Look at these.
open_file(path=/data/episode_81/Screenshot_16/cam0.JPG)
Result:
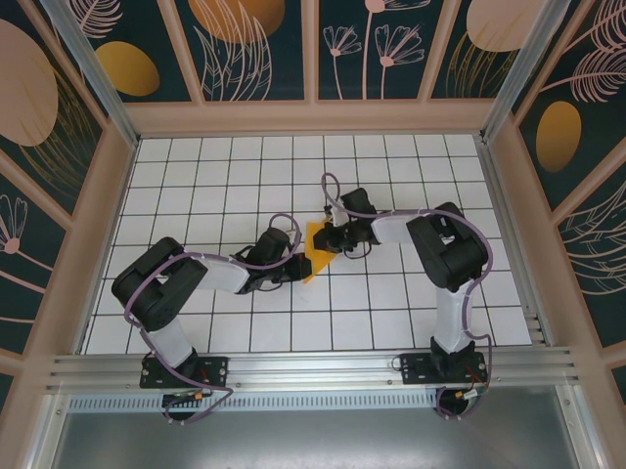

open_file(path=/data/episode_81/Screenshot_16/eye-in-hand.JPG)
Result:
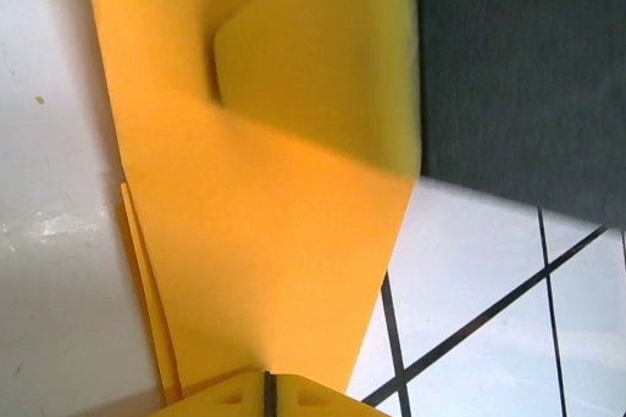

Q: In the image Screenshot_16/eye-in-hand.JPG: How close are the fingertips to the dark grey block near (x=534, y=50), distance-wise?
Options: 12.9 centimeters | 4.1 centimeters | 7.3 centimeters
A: 7.3 centimeters
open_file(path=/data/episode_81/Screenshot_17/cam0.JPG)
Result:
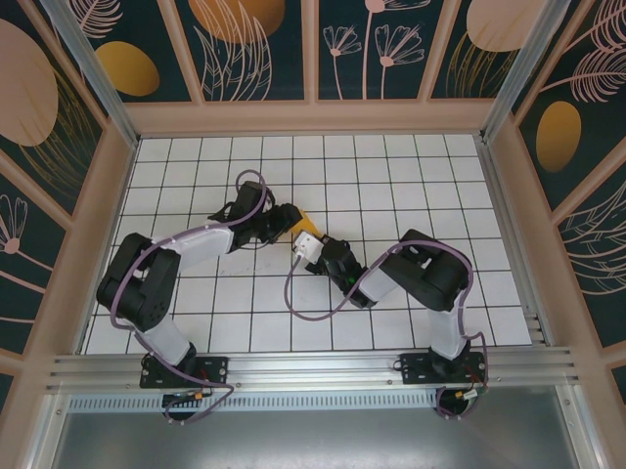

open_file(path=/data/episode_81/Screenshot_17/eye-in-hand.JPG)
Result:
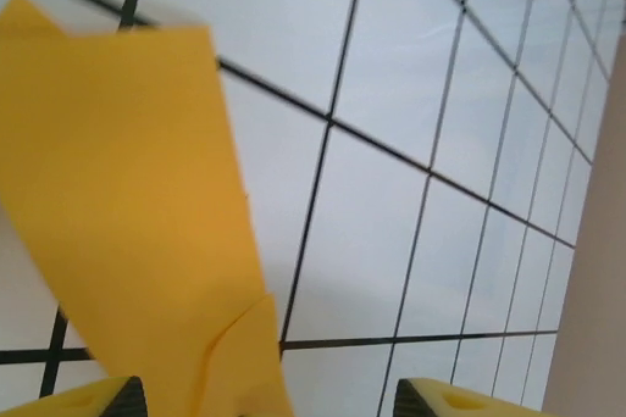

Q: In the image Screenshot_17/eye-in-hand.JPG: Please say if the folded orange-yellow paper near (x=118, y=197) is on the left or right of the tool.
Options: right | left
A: left
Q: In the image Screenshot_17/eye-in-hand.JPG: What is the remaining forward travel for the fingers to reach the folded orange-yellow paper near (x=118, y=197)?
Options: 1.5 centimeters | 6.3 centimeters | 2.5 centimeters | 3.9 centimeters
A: 6.3 centimeters
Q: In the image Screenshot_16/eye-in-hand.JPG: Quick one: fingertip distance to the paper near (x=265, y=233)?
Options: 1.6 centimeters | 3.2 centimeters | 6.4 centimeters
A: 3.2 centimeters
